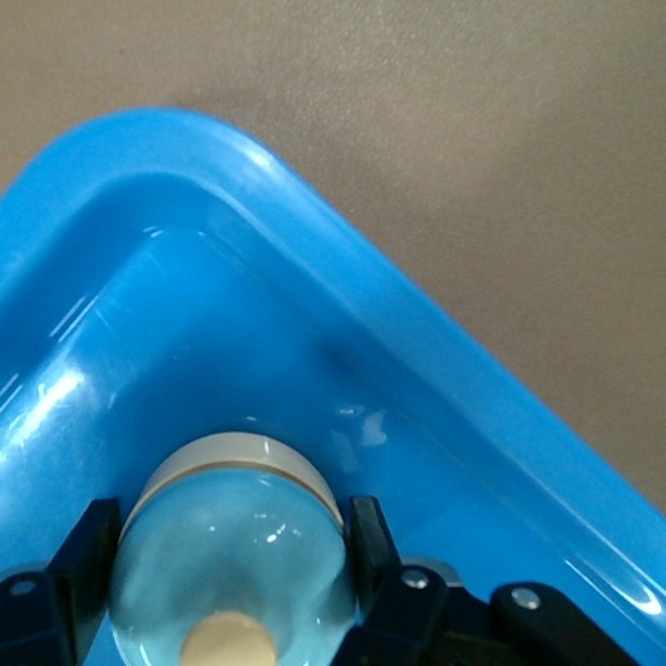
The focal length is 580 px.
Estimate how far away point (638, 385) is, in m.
0.15
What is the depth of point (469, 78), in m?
0.14
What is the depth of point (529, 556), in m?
0.15
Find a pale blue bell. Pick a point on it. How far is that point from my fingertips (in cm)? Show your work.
Where the fingertips would meet: at (233, 521), depth ≈ 16.4 cm
Pale blue bell: at (238, 562), depth ≈ 12.0 cm
Ahead = object depth − fingertip depth = 12.0 − 16.4 = -4.4 cm
Right of the fingertips ≈ 0.4 cm
Down from the fingertips ≈ -0.7 cm
Total distance = √(ahead² + right² + down²) = √((-4.4)² + 0.4² + (-0.7)²) = 4.5 cm
